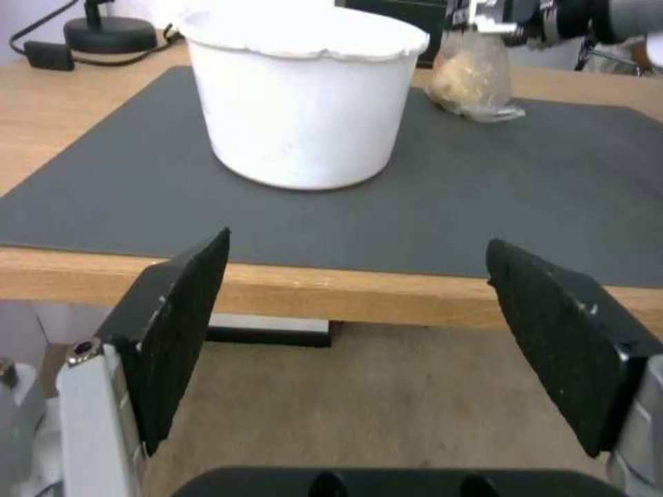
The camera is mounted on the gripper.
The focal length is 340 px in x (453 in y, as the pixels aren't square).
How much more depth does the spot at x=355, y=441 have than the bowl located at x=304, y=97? About 72.3 centimeters
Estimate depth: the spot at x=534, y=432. About 102.3 centimeters
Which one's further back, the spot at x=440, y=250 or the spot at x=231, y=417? The spot at x=231, y=417
